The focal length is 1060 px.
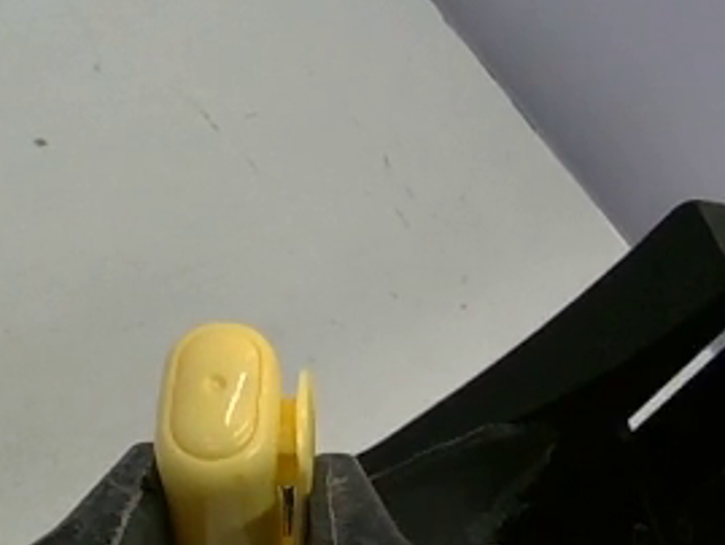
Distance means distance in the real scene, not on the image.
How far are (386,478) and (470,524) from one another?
0.03 meters

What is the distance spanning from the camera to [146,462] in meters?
0.13

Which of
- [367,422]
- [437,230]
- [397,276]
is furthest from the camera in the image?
[437,230]

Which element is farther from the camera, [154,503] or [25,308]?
[25,308]

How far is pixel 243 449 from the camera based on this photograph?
0.12 m

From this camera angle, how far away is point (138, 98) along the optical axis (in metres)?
0.60

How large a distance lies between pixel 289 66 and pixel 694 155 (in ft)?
1.03

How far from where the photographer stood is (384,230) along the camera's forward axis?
65.2cm

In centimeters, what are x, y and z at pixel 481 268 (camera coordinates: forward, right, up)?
(68.3, 7.4, 0.1)

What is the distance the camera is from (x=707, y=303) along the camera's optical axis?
18.7cm

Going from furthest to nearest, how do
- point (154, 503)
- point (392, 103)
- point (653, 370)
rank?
point (392, 103)
point (653, 370)
point (154, 503)

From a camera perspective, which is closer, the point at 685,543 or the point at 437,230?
the point at 685,543

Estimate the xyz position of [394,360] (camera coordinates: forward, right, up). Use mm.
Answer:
(595, 17, -50)

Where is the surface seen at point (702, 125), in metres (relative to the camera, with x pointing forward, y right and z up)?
(0.796, 0.245, 0.105)

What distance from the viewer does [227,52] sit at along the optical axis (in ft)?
2.19

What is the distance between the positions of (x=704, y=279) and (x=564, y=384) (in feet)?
0.10

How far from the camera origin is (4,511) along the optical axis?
42.2 centimetres

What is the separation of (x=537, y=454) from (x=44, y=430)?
300mm

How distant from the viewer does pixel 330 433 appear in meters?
0.54

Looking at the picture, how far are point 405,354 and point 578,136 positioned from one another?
0.33 meters

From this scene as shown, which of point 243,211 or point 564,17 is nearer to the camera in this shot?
point 243,211

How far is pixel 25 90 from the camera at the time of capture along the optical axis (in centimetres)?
55.8

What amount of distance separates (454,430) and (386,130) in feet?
1.70
